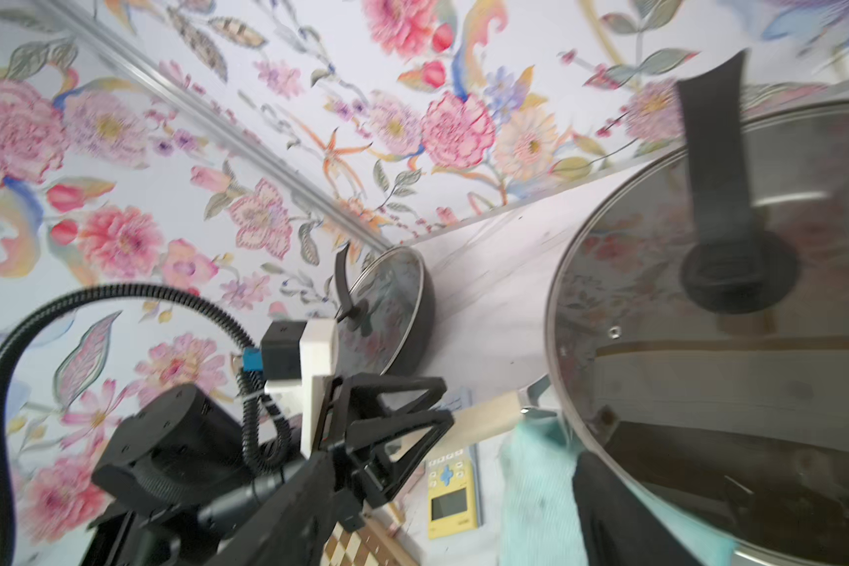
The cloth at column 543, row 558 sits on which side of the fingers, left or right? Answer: right
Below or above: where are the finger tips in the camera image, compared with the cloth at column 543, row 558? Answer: above
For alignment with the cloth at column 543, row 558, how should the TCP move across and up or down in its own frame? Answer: right: 62 millimeters and down: 170 millimeters
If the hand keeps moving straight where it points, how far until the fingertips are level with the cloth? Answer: 64 millimeters
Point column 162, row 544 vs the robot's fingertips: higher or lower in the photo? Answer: lower
